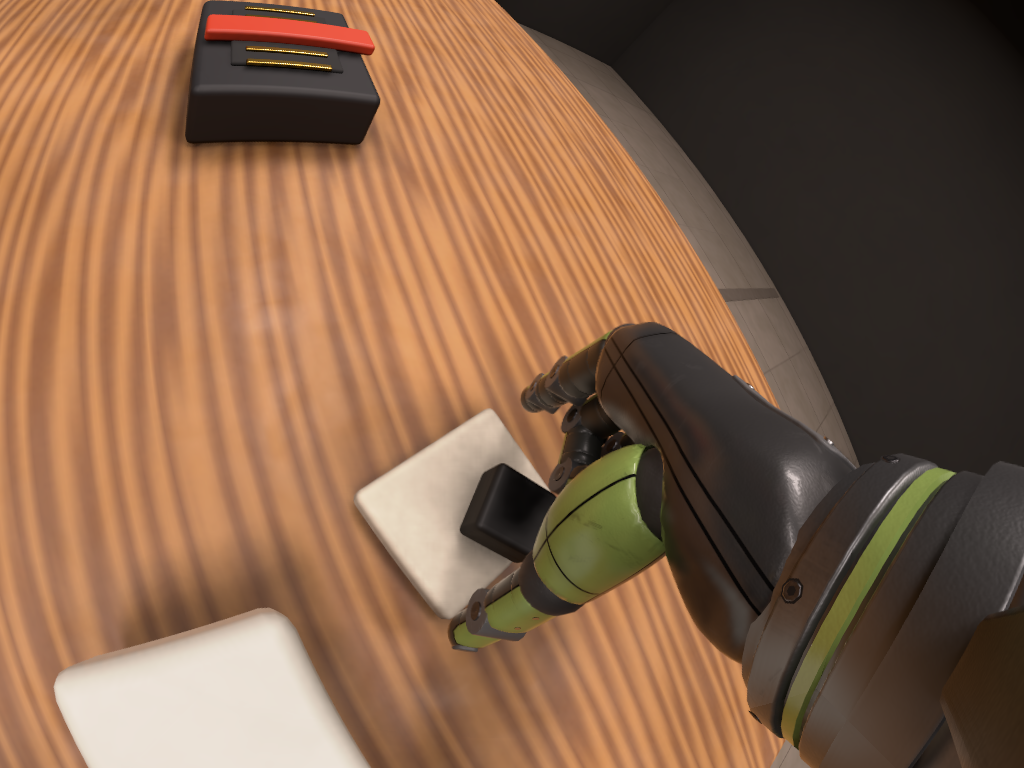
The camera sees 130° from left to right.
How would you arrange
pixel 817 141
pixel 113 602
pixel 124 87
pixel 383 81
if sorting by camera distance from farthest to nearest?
1. pixel 817 141
2. pixel 383 81
3. pixel 124 87
4. pixel 113 602

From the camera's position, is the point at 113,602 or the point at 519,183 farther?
the point at 519,183

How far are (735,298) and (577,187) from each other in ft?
9.627

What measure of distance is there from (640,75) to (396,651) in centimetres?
575.7

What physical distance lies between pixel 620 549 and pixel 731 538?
0.032m

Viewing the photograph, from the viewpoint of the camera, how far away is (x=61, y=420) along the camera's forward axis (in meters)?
0.122

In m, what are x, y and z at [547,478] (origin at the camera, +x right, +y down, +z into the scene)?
(0.020, 0.054, 0.252)

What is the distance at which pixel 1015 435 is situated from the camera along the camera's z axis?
6.924ft

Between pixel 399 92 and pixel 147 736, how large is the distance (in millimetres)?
455

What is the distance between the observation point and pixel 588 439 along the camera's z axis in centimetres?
17.5

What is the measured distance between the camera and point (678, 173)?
11.783 feet

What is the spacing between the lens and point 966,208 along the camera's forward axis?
2189 millimetres

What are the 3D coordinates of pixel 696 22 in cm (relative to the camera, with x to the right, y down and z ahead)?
(203.3, -398.3, 355.2)

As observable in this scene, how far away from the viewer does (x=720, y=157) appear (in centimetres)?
389.4

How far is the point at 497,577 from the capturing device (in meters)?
0.209

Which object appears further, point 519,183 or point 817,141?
point 817,141

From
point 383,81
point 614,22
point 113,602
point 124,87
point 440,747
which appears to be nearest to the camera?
point 113,602

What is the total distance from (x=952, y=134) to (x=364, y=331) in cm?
474.6

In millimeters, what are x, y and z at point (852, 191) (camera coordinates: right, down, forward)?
(3066, -1733, 2990)

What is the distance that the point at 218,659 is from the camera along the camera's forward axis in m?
0.083

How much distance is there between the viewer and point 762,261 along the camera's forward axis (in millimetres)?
3848

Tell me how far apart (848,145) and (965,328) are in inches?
75.92

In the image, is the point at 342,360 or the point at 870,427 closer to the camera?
the point at 342,360
